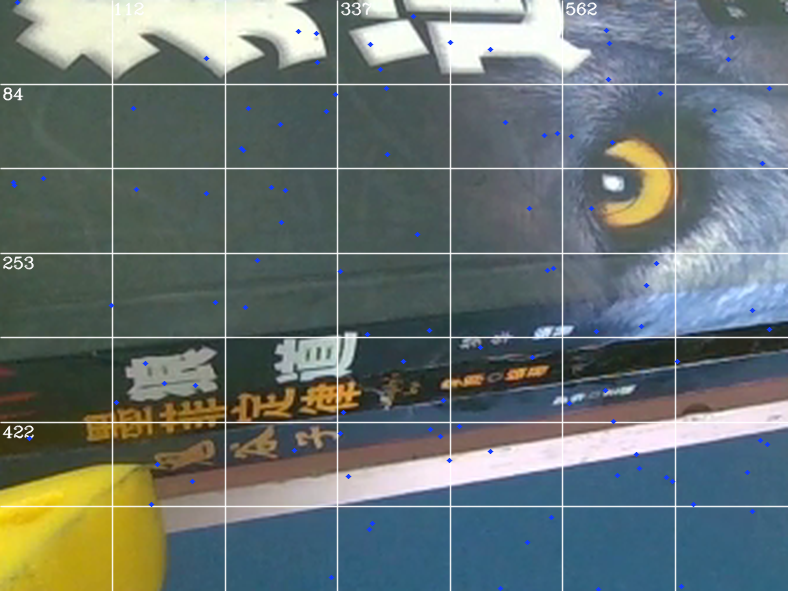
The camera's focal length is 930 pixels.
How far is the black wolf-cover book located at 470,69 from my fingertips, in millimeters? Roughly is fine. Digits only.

81

